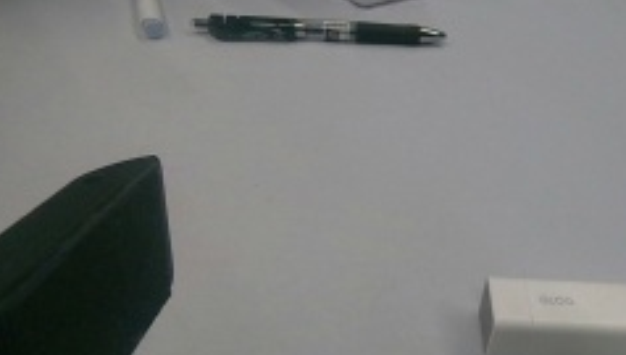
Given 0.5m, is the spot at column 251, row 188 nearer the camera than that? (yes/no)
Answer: Yes.
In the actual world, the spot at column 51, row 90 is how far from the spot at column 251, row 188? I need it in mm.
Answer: 124
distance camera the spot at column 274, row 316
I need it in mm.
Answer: 191
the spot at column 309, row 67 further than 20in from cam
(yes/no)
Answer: No.
